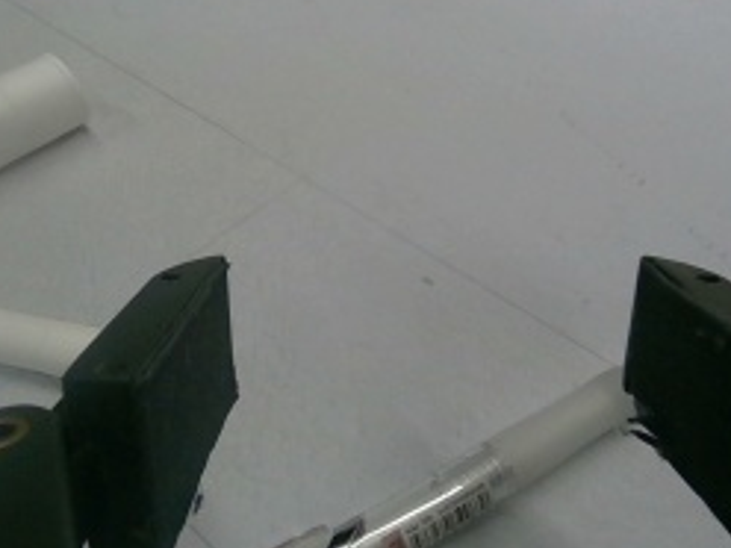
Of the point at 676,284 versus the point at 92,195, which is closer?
the point at 676,284

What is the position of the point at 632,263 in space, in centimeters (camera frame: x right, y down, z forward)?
(7.6, -0.3, 18.2)

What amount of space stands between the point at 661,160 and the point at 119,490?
20.0 centimetres

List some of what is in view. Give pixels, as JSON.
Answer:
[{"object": "clear pen", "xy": [443, 502]}]

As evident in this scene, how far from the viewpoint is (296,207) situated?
0.637 ft

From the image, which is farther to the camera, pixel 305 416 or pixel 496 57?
pixel 496 57

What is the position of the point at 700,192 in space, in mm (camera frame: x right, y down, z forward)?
(107, -26, 202)

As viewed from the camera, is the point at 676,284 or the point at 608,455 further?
the point at 608,455

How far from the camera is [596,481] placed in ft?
0.452

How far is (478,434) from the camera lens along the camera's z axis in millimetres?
146

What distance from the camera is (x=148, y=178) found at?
7.97 inches

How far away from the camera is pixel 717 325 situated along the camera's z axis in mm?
77

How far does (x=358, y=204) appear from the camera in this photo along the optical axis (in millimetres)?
196

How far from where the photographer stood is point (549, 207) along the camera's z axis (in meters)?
0.196

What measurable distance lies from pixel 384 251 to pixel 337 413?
0.053m

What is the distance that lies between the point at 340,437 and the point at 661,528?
70 mm

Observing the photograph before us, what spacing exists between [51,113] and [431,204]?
122 mm

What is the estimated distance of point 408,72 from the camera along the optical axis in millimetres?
245
